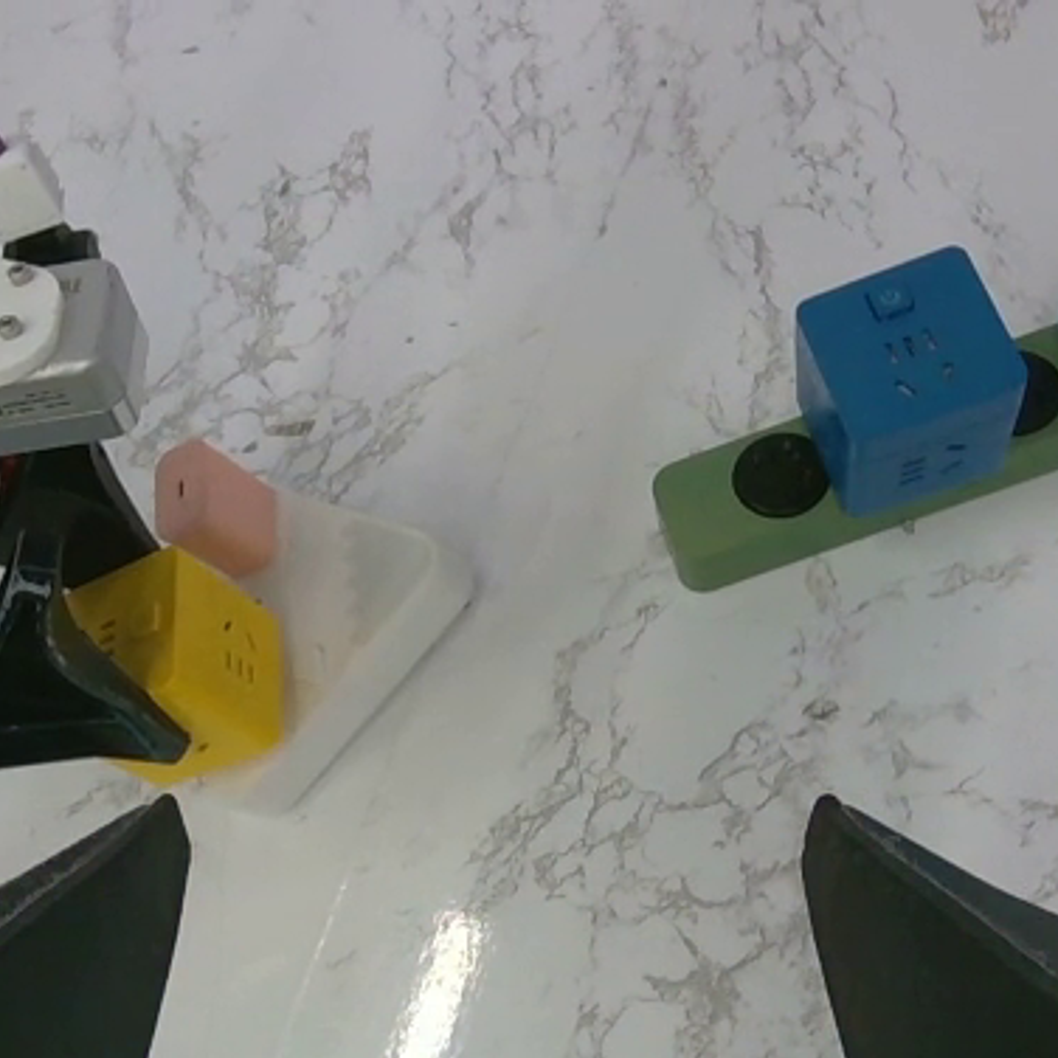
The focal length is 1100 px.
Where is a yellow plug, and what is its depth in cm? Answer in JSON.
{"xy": [192, 640], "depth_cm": 37.3}
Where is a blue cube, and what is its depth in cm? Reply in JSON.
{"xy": [913, 372], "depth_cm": 35.6}
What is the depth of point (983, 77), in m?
0.498
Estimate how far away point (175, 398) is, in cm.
55.4
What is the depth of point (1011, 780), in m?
0.389
